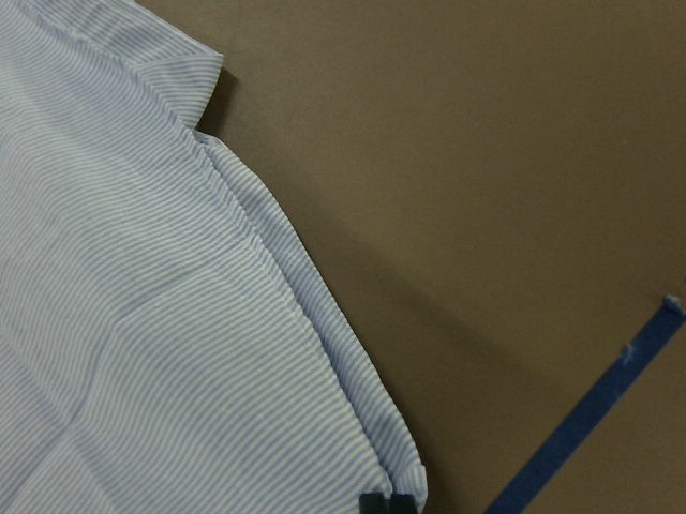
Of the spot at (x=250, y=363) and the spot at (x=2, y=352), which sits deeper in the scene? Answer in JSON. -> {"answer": "spot at (x=2, y=352)"}
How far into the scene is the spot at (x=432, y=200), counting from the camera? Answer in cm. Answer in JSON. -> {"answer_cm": 21.4}
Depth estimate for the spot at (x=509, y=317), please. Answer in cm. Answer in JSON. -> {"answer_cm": 20.0}
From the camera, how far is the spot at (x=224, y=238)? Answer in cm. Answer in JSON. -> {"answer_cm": 20.4}
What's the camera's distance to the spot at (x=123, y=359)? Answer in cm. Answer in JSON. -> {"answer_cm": 19.2}
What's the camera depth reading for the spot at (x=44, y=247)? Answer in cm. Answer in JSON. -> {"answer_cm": 21.9}
